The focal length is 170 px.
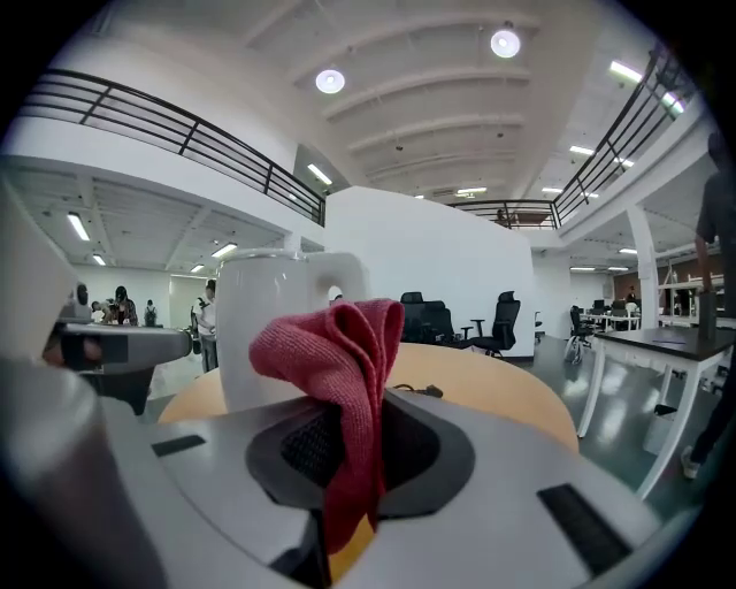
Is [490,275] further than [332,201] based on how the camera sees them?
No

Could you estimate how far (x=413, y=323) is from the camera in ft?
8.400

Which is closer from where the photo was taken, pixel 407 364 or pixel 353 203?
pixel 407 364

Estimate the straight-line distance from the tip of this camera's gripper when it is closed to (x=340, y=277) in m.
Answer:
0.110

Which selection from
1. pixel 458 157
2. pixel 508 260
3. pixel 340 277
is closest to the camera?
pixel 340 277

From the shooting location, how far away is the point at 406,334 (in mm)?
2604

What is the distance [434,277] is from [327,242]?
242.0 cm

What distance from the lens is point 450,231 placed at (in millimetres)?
2851

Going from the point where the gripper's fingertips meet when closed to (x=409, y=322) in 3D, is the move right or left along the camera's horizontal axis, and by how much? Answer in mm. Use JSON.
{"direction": "right", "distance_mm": 716}

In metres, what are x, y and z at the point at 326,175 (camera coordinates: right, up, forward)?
(-1.212, 4.180, 4.926)

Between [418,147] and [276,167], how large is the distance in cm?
497.5

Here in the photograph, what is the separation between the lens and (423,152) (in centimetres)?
493.0

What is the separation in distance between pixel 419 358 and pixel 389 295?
2.514m

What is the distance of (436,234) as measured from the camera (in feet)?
9.631

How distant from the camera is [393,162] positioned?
5.551m

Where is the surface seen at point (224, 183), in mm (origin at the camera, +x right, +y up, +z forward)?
(-1950, 1687, 1792)

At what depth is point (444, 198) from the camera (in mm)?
6877

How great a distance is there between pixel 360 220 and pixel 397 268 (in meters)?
1.347

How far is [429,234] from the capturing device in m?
2.979

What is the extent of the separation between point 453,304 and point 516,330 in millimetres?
1216

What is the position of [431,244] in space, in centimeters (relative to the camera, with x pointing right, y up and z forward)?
(124.6, 105.7, 295.7)

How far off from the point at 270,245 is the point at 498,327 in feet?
16.651

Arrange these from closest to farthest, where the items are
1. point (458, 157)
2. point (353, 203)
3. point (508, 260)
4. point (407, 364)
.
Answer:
point (407, 364), point (508, 260), point (353, 203), point (458, 157)

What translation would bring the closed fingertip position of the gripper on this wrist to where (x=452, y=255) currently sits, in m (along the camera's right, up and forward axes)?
(1.582, 0.878, 2.718)

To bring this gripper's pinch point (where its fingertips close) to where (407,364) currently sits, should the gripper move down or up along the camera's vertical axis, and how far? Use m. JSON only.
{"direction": "down", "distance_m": 0.194}

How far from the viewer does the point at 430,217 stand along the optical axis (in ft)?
9.777

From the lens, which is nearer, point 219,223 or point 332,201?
point 219,223
